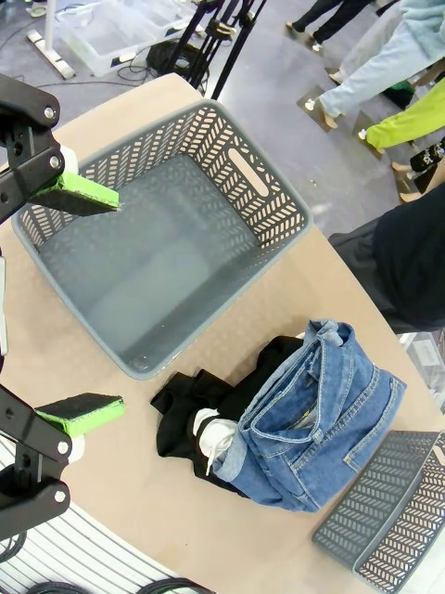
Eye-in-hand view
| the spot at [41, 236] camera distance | 15 inches |
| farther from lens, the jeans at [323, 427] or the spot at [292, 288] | The spot at [292, 288] |
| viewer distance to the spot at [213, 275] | 19 inches |
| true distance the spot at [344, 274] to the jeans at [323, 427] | 13 inches |
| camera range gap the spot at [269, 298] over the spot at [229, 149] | 3 inches |
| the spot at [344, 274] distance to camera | 23 inches |
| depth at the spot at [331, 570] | 19 inches |
